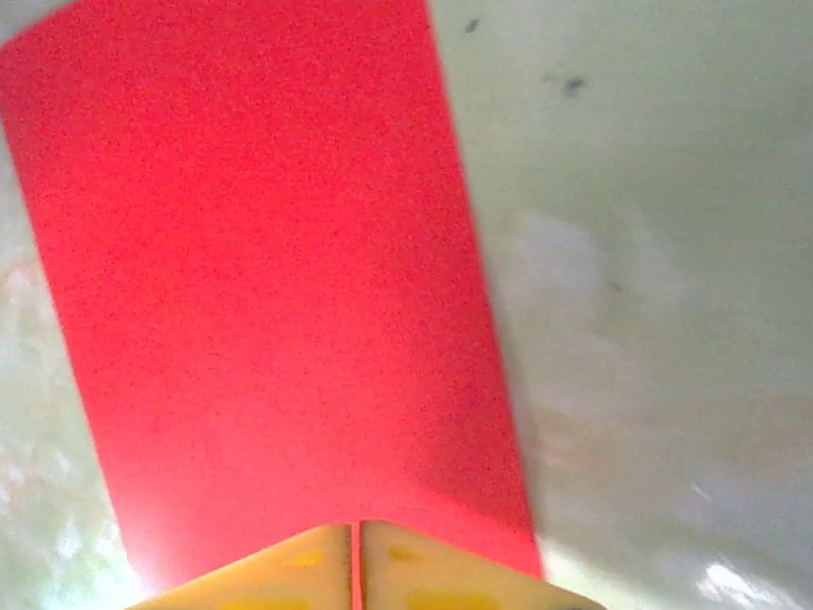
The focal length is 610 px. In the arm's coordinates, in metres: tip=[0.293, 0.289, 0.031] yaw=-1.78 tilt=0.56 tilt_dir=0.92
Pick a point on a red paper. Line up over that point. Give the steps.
Red paper: at (230, 132)
Going straight down, the gripper lands at: (406, 496)
Offset right in the image ~ -0.032 m
Offset up in the image ~ 0.065 m
Image right, in the arm's axes = (cos(yaw), sin(yaw)) = (cos(-1.78), sin(-1.78)) = (-0.208, -0.978)
Image up, in the arm's axes = (-sin(yaw), cos(yaw)) = (0.978, -0.208)
Move = offset right * image right + offset up * image up = -0.032 * (-0.208, -0.978) + 0.065 * (0.978, -0.208) = (0.070, 0.018) m
New position = tip + move = (0.293, 0.289) + (0.070, 0.018) = (0.363, 0.307) m
Length of the move = sqrt(0.070**2 + 0.018**2) = 0.072 m
Already lined up (within 0.02 m)? 0.072 >= 0.02, so no
